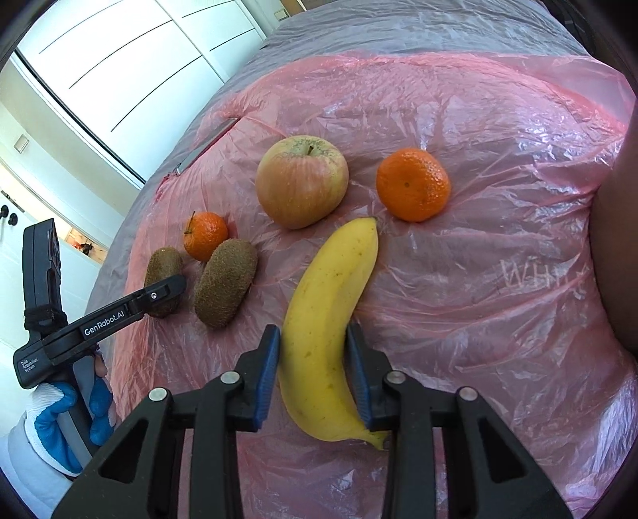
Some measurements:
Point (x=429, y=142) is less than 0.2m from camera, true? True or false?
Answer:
true
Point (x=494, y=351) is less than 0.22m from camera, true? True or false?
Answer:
true
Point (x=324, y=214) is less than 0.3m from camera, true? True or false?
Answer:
true
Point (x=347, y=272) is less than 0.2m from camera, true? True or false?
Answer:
true
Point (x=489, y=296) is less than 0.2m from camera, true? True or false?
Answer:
true
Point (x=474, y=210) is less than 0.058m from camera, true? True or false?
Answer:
false
